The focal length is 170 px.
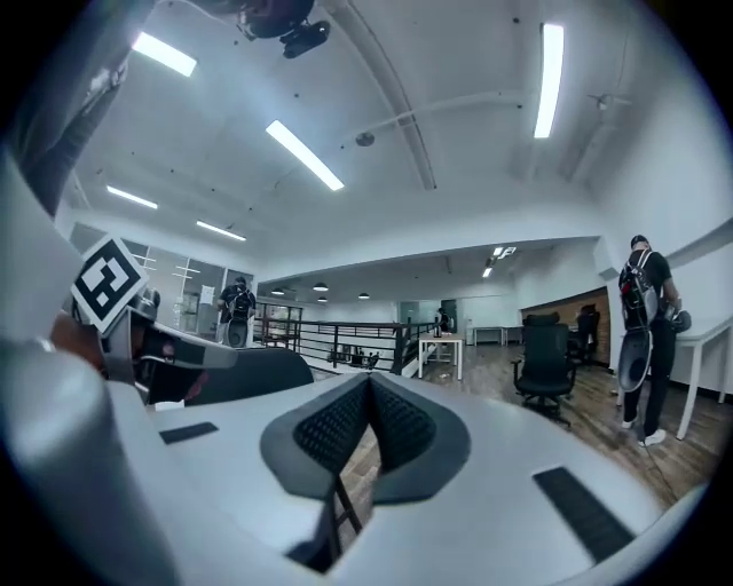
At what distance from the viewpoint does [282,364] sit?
54.9 centimetres

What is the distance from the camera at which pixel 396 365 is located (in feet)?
9.114

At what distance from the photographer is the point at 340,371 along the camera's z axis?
3.133 meters
